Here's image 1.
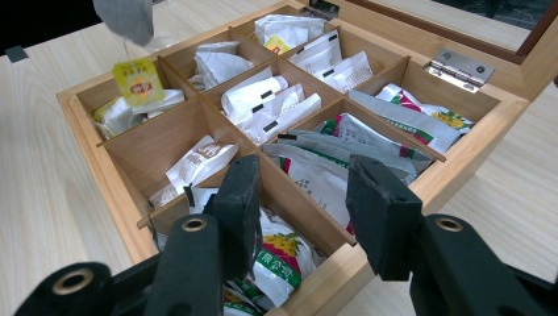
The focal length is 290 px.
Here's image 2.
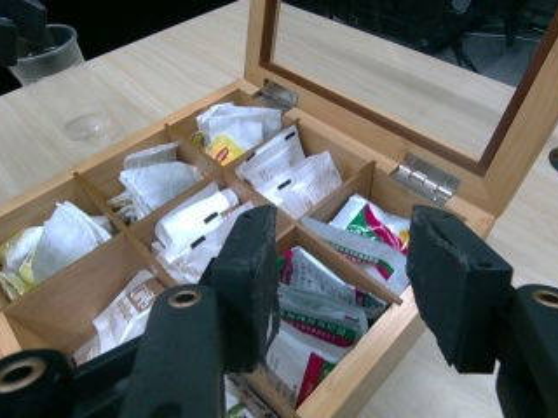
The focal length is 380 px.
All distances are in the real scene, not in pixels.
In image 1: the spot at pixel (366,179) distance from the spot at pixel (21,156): 33.7 cm.
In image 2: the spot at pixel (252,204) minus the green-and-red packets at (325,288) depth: 5.2 cm.
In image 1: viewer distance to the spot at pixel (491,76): 18.7 cm.
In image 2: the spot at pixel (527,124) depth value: 18.0 cm.
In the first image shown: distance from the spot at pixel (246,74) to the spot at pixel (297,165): 9.2 cm.
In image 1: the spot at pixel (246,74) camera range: 21.3 cm.
